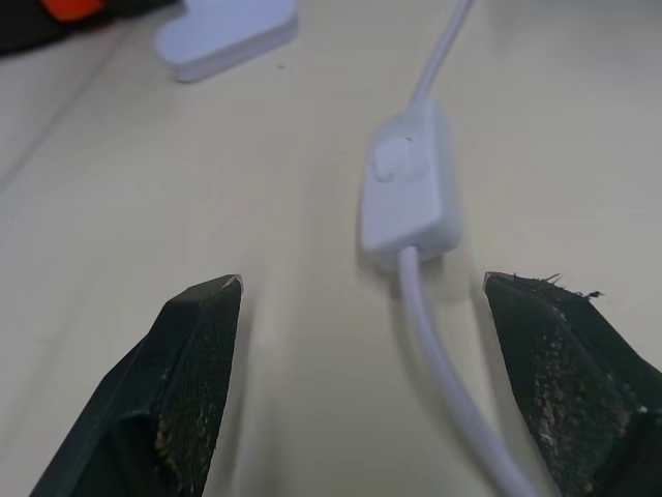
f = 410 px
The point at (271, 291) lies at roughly 0.121 meters from the camera.
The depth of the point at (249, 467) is 0.094 meters.
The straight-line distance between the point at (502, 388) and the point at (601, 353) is 0.034 meters.
